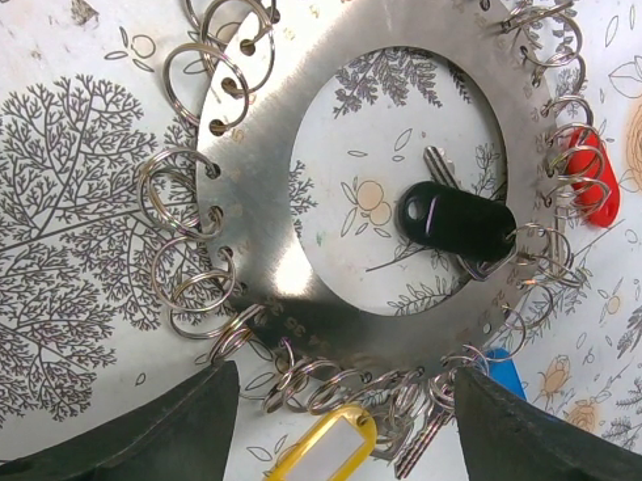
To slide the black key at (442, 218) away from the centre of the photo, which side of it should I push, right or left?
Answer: Left.
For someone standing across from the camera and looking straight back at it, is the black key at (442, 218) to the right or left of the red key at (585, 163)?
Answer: Right.
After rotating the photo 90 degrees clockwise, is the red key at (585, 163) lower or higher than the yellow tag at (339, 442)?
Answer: Lower.
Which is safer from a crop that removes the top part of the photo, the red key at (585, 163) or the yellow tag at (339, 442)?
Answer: The yellow tag.
